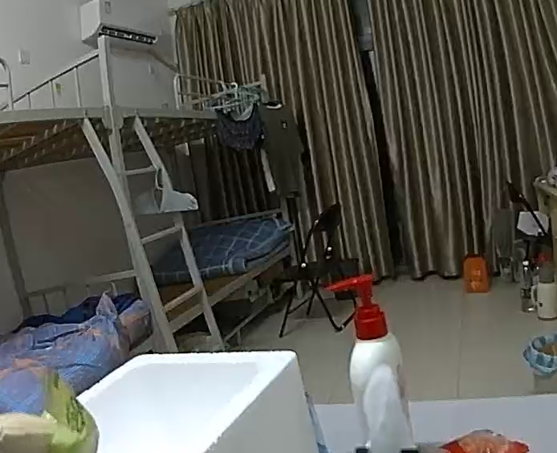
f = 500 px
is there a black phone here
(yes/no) no
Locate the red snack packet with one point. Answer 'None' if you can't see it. 485,451
